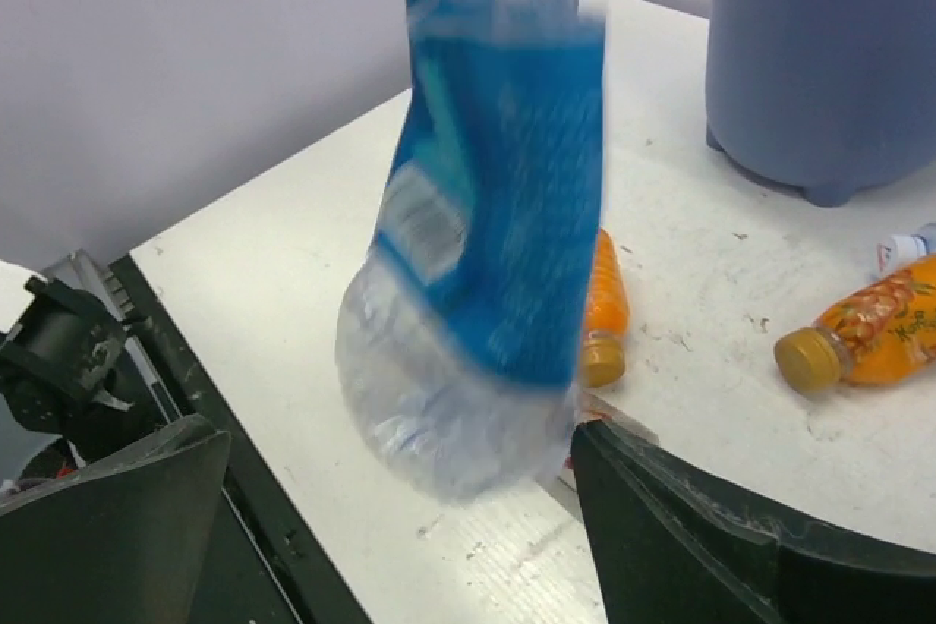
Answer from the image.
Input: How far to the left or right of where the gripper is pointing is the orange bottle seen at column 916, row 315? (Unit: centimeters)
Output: 31.4 cm to the right
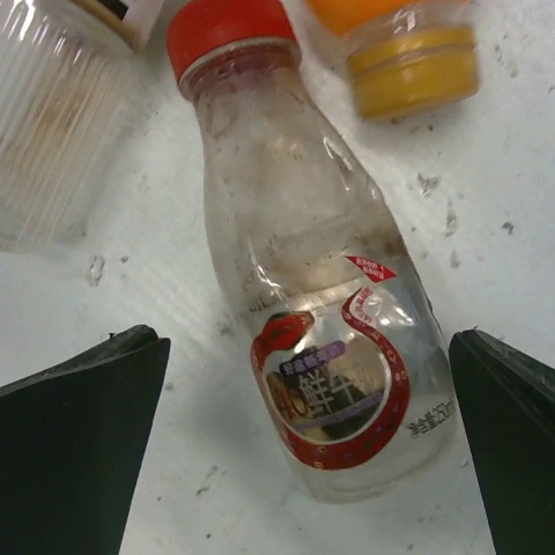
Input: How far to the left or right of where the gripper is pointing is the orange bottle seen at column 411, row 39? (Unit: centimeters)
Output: 3.0 cm to the right
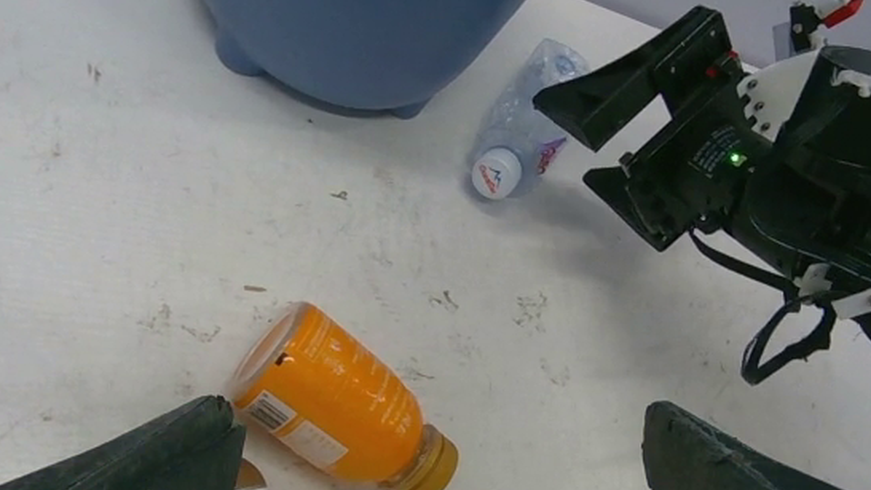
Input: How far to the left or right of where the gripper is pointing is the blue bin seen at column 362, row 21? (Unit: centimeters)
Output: 5.2 cm to the left
